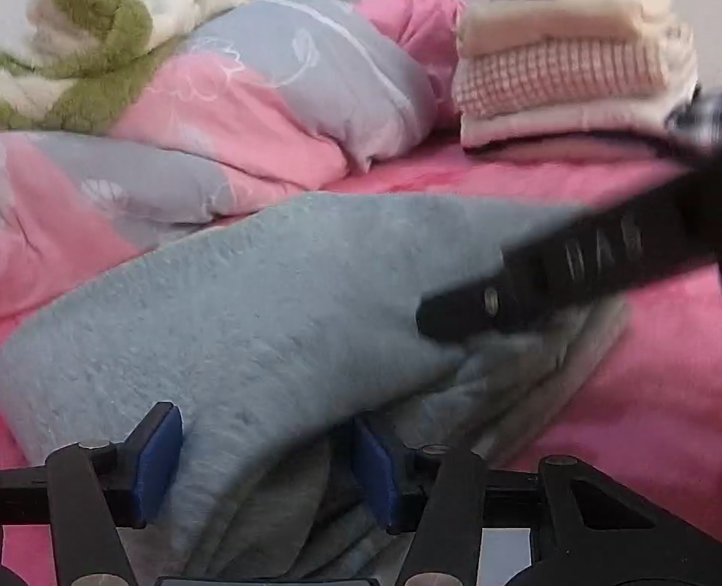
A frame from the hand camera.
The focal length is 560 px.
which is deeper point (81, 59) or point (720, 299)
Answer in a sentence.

Comparing point (720, 299) and point (81, 59), the more distant object is point (81, 59).

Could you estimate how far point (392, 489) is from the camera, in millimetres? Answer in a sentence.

Measured from the camera, point (392, 489) is 103 millimeters away.

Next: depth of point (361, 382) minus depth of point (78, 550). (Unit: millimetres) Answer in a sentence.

Subtracting the depth of point (78, 550) from that of point (361, 382) gives 90 millimeters.

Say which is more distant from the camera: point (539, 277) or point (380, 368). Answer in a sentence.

Between point (539, 277) and point (380, 368), the greater distance from the camera belongs to point (380, 368).

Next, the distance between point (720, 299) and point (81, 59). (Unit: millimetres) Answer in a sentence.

The segment joining point (720, 299) and point (81, 59) has a length of 566 millimeters.

